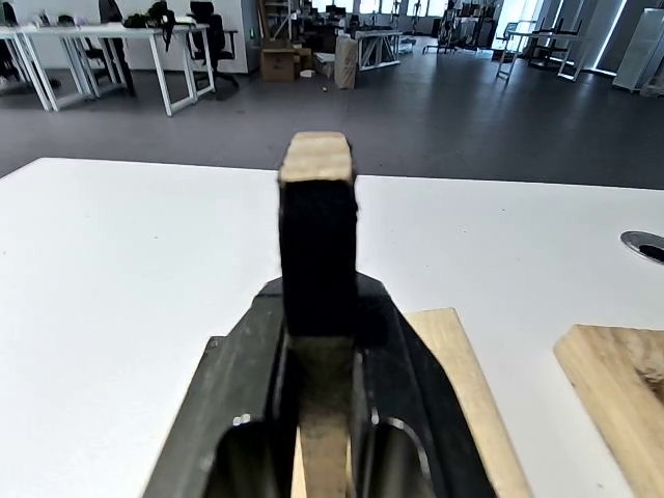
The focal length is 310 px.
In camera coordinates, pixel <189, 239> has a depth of 10.8 in.
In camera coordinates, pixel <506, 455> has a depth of 5.0 in.
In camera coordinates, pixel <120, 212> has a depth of 12.0 in.
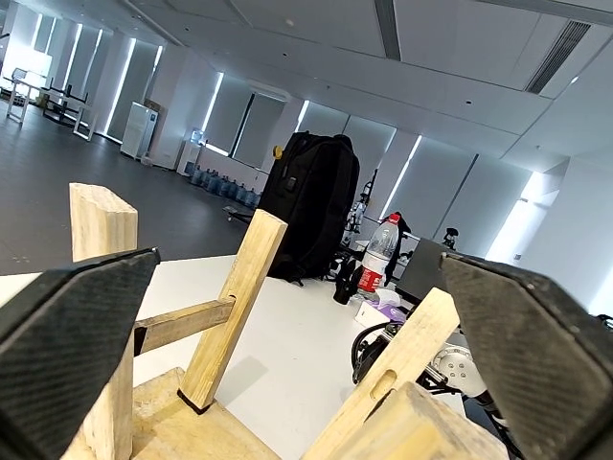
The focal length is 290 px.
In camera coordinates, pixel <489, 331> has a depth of 2.8 in.
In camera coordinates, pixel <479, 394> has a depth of 14.5 in.
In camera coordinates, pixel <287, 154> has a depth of 34.1 in.
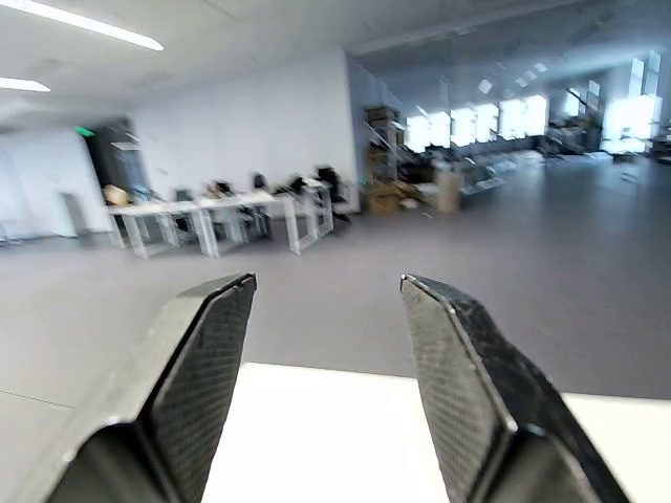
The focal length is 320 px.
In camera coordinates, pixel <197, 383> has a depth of 2.5 in.
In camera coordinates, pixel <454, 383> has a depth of 2.5 in.
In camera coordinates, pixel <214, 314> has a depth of 2.8 in.
